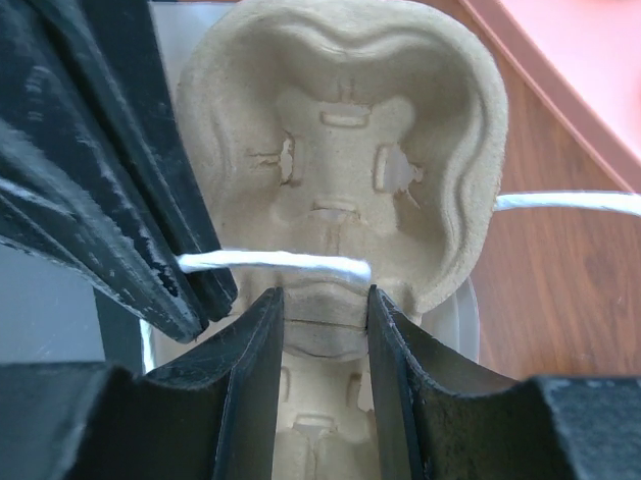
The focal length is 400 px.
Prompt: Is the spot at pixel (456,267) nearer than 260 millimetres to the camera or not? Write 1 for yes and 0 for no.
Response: 1

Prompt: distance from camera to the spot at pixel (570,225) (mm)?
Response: 403 millimetres

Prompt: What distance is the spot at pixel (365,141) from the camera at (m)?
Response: 0.168 metres

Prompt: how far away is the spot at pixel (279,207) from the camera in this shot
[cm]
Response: 17.2 centimetres

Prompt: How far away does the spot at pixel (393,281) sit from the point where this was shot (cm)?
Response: 14.8 centimetres

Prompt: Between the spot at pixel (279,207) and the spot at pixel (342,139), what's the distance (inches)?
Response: 1.5 inches

